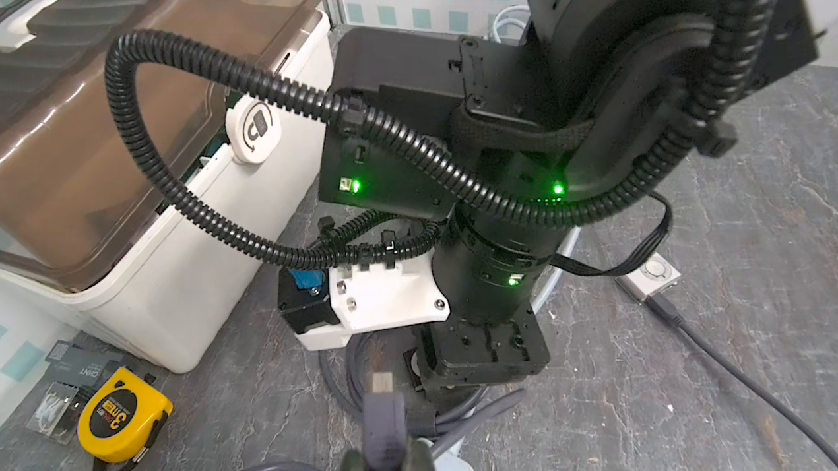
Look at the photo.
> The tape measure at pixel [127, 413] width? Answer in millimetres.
57 millimetres
